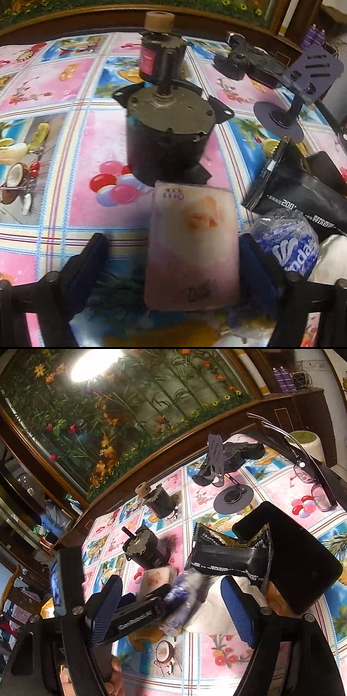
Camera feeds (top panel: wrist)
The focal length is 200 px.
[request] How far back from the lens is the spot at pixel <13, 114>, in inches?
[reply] 6.9 in
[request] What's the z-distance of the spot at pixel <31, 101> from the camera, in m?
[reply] 0.191 m
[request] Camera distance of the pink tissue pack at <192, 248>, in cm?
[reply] 10.4 cm
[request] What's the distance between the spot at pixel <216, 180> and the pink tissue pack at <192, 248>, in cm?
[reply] 7.4 cm
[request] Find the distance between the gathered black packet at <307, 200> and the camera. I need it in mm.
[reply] 126 mm
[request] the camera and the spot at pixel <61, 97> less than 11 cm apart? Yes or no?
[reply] No
